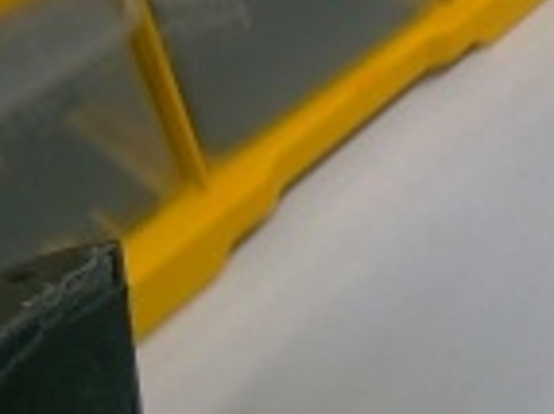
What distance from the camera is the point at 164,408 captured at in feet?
0.82

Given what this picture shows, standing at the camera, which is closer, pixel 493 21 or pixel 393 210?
pixel 393 210

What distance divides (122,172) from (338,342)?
7.8cm

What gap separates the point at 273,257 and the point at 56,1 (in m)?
0.11

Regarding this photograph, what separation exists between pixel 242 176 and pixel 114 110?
0.167 feet

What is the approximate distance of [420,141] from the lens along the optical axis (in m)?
0.30

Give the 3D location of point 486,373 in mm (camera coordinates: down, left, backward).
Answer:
(49, -60, -237)

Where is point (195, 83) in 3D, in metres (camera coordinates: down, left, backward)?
(-0.035, 0.021, -0.250)

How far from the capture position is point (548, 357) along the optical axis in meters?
0.24

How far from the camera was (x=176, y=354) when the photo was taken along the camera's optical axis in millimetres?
262

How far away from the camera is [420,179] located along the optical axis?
0.29 metres

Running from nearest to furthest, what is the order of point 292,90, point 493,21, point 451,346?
point 451,346, point 292,90, point 493,21

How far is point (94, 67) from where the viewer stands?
0.22 metres

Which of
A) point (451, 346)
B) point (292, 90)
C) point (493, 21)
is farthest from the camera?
point (493, 21)

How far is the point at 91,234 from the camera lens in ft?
0.82

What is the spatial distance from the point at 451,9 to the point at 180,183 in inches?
4.89

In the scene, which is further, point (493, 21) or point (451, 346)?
point (493, 21)

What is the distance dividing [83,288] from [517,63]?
274 mm

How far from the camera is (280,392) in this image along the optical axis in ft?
0.81

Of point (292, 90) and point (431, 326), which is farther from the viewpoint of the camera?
point (292, 90)

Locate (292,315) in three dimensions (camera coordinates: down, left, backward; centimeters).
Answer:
(3.3, -0.6, -26.4)

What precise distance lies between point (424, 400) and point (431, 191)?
0.264ft

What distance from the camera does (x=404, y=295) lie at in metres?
0.26
